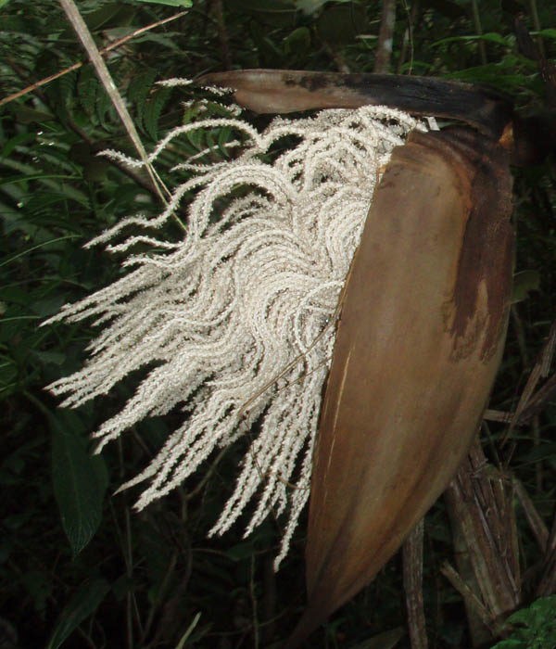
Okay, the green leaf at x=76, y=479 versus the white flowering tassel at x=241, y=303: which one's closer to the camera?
The white flowering tassel is closer.
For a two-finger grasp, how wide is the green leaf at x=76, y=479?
I'd estimate 64 mm.
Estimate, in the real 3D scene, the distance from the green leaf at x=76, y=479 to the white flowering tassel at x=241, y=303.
The distance is about 444 mm.
